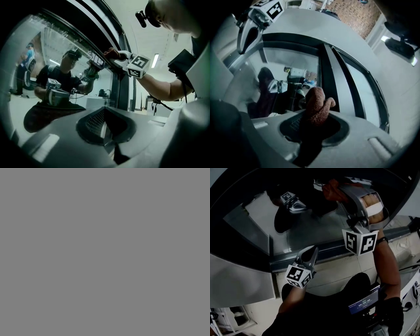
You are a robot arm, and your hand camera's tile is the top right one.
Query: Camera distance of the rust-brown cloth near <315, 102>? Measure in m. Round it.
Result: 0.08 m
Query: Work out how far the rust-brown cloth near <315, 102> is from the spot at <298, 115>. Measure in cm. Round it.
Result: 4 cm
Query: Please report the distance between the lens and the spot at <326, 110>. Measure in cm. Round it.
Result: 8 cm
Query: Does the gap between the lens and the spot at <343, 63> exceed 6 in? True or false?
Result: true
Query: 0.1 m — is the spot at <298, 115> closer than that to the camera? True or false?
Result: true
